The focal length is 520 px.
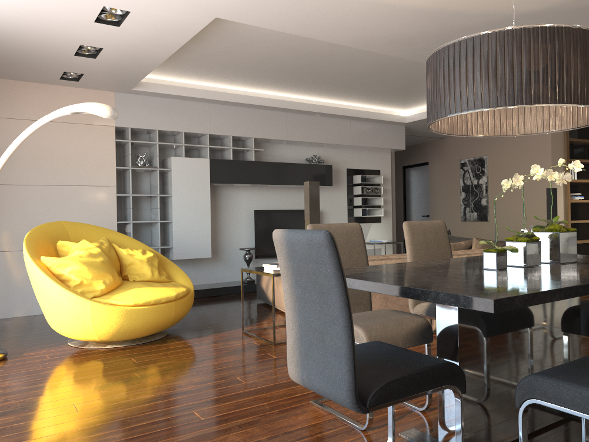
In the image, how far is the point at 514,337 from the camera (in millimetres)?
2183

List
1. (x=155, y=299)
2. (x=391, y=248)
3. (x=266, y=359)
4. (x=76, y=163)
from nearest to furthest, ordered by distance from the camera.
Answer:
(x=266, y=359) → (x=155, y=299) → (x=76, y=163) → (x=391, y=248)

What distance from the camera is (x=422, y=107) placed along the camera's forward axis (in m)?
7.96

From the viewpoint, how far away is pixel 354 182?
8442 mm

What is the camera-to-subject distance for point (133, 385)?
3267 mm

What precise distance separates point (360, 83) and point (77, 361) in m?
4.49

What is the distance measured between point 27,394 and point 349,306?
2.48 metres

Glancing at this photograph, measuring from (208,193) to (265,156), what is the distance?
1.23 meters

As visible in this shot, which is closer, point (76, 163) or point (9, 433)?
point (9, 433)

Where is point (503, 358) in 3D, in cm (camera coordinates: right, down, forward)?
(90, 59, 215)

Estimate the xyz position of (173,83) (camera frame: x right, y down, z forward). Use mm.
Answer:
(-1472, -1682, 6523)

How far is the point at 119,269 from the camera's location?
484 cm

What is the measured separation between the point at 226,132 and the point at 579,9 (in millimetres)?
4514

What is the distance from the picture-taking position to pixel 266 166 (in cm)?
726

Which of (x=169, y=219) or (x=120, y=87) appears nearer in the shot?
(x=120, y=87)

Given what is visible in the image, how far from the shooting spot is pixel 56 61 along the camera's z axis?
5.10m

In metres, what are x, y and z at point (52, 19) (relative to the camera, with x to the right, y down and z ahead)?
(-1.78, -1.49, 4.04)

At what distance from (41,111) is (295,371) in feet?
17.1

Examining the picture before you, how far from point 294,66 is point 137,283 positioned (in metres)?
2.90

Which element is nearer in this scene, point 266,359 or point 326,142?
point 266,359

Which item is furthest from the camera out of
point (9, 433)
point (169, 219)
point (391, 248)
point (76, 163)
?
point (391, 248)

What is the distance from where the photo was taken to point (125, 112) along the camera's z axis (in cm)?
634

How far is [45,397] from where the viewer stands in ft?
10.3
